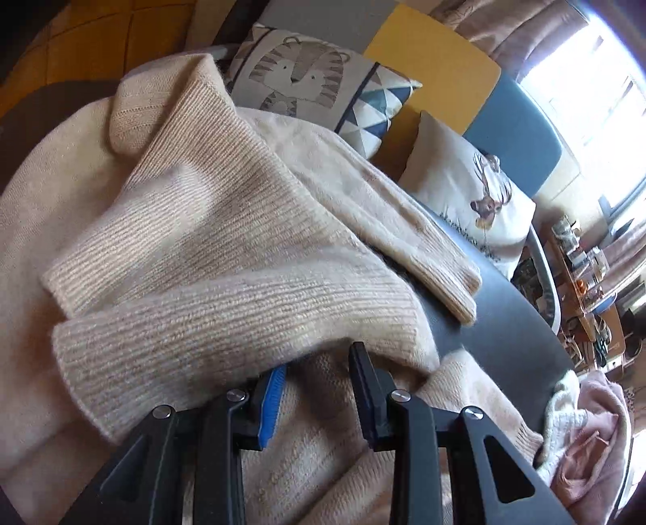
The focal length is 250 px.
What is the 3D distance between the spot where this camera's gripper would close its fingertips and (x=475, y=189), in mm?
629

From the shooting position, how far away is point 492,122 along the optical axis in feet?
1.60

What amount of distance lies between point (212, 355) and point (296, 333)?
0.113ft

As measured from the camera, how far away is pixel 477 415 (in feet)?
0.20

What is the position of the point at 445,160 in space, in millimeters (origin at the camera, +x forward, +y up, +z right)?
(512, 303, 323)

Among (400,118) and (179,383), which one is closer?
(179,383)

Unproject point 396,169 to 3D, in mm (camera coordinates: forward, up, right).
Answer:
(634, 319, 225)

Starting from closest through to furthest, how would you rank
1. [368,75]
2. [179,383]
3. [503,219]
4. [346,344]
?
[179,383], [346,344], [368,75], [503,219]

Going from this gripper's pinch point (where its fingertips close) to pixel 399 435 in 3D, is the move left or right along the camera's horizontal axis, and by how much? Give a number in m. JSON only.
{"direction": "right", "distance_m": 0.023}

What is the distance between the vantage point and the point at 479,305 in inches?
9.46

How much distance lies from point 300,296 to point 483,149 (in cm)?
79.9

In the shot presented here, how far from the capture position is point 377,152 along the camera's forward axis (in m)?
0.61

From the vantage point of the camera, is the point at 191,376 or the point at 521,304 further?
the point at 521,304

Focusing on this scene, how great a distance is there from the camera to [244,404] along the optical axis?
0.238 ft

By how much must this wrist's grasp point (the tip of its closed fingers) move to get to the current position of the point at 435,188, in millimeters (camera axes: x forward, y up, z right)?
(407, 264, 291)

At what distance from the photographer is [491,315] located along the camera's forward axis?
242 mm

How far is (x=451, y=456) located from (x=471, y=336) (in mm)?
190

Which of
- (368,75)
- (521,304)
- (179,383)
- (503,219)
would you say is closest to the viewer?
(179,383)

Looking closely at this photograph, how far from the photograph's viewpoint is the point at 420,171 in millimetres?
546

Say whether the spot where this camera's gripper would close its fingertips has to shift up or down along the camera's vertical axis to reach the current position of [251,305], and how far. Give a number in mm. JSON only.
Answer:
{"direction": "up", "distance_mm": 26}

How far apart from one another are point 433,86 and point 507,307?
624mm

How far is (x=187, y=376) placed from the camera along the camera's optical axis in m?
0.08

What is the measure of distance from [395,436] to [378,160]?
70.2 centimetres

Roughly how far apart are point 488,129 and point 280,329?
2.708 ft

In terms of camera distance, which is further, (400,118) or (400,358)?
(400,118)

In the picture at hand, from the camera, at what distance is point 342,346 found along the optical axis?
0.370 feet

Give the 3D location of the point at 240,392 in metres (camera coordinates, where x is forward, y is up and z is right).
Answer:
(0.076, -0.039, -0.027)
